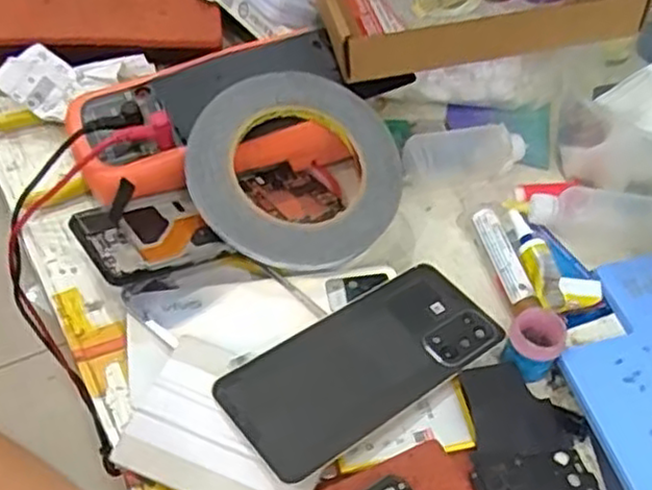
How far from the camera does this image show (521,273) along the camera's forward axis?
43.1 cm

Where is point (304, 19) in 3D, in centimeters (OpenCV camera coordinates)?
(-1.5, -16.1, 53.7)

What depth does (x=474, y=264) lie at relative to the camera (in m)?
0.46

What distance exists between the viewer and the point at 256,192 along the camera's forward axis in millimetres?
468

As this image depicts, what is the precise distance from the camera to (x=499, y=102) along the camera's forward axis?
0.55 metres

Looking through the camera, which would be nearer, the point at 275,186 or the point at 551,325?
the point at 551,325

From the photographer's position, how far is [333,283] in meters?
0.42

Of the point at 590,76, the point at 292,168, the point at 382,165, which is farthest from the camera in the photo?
the point at 590,76

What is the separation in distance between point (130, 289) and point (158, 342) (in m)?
0.04

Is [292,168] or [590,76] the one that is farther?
[590,76]

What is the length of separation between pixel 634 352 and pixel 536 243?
0.10m

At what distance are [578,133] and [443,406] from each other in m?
0.24

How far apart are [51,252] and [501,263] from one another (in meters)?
0.27

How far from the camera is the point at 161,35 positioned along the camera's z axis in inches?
21.96

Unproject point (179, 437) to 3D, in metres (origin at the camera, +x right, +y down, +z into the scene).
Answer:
(-0.072, 0.096, 0.357)

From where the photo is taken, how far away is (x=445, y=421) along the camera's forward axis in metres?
0.37

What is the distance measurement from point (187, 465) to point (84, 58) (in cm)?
32.8

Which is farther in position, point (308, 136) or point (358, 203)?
point (308, 136)

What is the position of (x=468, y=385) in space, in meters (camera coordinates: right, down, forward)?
(0.076, 0.075, 0.380)

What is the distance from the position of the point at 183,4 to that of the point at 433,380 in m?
0.37

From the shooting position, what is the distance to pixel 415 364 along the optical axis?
38.2 centimetres

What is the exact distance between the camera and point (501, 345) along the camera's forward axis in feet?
1.29

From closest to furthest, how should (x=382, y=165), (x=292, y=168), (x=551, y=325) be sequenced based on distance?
(x=551, y=325) → (x=382, y=165) → (x=292, y=168)
